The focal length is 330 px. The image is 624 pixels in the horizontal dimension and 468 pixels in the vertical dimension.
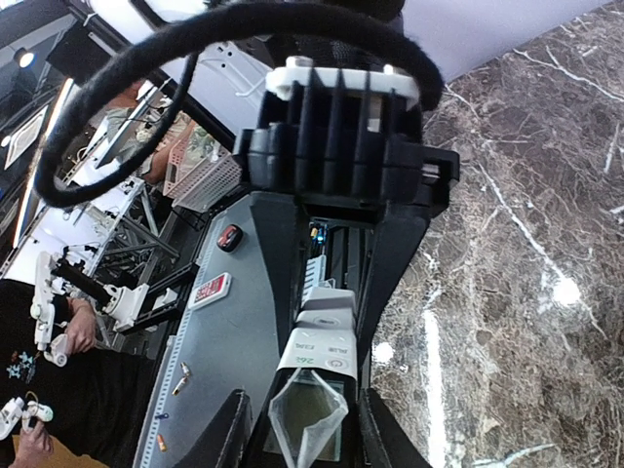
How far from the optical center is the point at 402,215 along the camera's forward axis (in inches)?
5.06

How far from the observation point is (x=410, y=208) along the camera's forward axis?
4.99 inches

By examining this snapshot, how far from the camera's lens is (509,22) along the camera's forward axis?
0.47 meters

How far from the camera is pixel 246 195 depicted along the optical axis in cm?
90.0

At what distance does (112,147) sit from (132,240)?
2909 mm

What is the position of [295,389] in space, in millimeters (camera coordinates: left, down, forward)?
(2, 49, 99)

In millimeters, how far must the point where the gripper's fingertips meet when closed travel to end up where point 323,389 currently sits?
9

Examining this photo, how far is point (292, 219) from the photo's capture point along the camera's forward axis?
134mm

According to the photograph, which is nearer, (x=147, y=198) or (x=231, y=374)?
(x=231, y=374)

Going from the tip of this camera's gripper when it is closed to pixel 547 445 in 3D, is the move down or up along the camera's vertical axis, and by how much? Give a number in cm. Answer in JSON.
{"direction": "down", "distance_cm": 11.4}

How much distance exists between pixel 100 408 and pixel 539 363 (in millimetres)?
989

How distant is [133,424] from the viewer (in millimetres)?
741

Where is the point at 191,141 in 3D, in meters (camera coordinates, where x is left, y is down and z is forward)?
(0.309, -0.258, 0.870)

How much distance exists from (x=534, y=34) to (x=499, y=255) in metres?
0.49

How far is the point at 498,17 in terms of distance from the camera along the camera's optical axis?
46.7cm

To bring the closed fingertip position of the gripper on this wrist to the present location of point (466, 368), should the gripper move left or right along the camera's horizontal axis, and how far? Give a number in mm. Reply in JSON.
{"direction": "right", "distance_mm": 153}

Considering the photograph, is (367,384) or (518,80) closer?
(367,384)

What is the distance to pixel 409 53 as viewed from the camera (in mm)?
59

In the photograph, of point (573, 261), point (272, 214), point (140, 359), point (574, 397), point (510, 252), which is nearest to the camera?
point (272, 214)

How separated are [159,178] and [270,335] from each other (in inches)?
40.94

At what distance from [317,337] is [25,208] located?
483.1 cm

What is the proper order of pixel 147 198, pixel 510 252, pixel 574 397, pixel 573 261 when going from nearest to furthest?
pixel 574 397 < pixel 573 261 < pixel 510 252 < pixel 147 198

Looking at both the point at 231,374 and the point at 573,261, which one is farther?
the point at 231,374

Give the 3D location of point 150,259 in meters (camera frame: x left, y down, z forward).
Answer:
(1.693, 0.276, 3.453)

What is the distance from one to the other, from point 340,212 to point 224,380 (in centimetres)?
42.7

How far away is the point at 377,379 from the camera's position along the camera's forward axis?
0.33 metres

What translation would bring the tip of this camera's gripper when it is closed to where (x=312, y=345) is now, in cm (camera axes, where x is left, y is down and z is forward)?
(-0.3, -0.8, 3.5)
